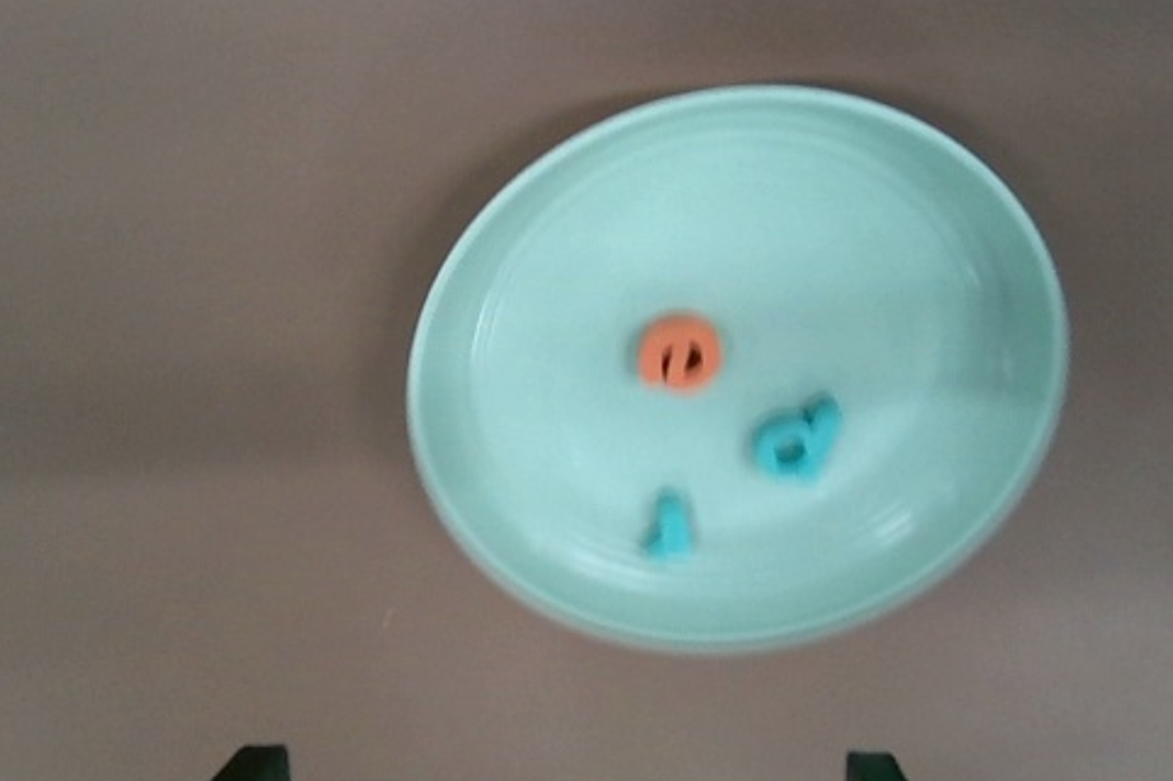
Prompt: With the gripper opened to 100 millimetres, will the blue plate seen at (770, 504) fit between the fingers?
Response: No.

Prompt: In this picture, how far from the camera is the blue plate seen at (770, 504), in mm?
Response: The camera is 336 millimetres from the blue plate seen at (770, 504).

